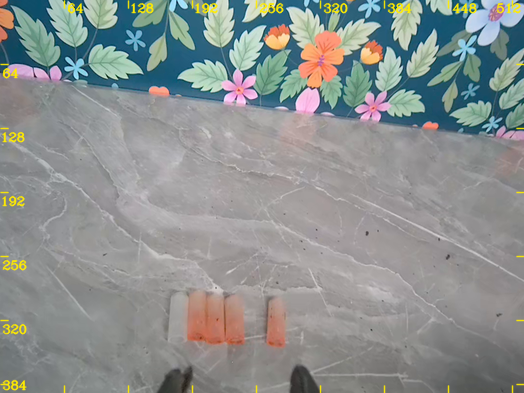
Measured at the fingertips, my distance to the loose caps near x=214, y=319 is 0.187m.
